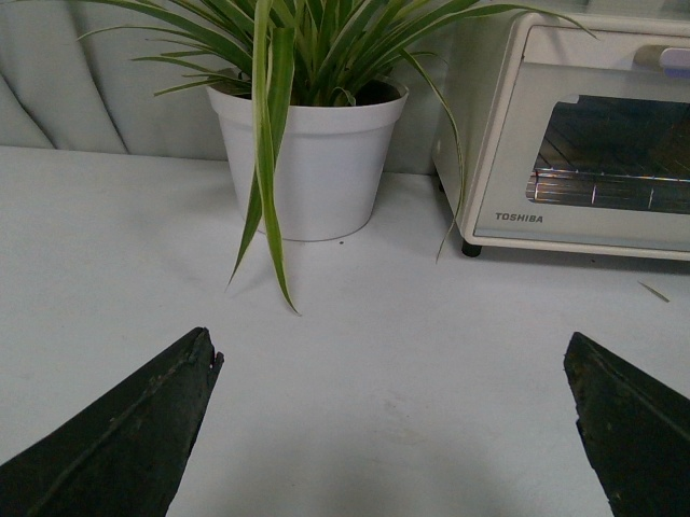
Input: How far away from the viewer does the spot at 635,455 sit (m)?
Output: 0.077 m
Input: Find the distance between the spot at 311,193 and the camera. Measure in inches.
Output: 14.5 in
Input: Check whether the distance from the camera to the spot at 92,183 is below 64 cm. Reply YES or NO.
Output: YES
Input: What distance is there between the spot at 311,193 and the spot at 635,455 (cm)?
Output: 31.8 cm
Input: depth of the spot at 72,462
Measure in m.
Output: 0.060 m
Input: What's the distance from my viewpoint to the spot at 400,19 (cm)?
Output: 35.3 cm
